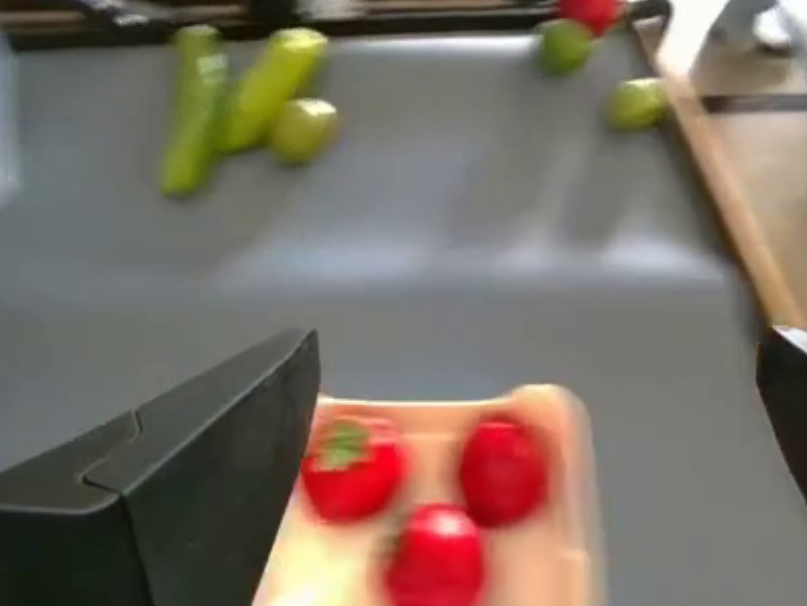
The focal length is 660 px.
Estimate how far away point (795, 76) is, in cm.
187.2
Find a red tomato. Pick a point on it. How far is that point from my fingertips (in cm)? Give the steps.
Where the fingertips would meet: at (559, 368), depth ≈ 10.9 cm
Red tomato: at (354, 464), depth ≈ 37.4 cm
Ahead = object depth − fingertip depth = 37.4 − 10.9 = 26.5 cm
Right of the fingertips ≈ -9.0 cm
Down from the fingertips ≈ 10.0 cm
Total distance = √(ahead² + right² + down²) = √(26.5² + (-9.0)² + 10.0²) = 29.7 cm
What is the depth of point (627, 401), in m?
0.50
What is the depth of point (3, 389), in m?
0.45
